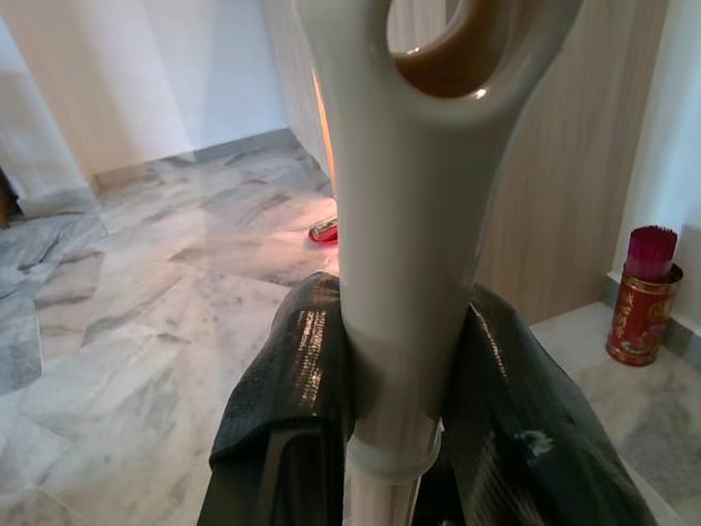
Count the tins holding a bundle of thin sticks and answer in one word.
One

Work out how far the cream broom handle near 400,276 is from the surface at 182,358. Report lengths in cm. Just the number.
124.5

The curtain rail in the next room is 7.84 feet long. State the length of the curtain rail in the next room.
7.84 feet

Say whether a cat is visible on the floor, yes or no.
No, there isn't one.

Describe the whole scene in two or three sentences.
A pale cream handle with a hole near its top is held upright between two dark gripper fingers in the foreground. Behind it is a grey and white marble-look floor with pale walls and a light wood-grain panel. A red and gold tin holding a bundle of pinkish-red sticks stands at the right, and a small red object lies on the floor near a warm glow.

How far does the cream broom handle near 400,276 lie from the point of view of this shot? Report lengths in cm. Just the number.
6.2

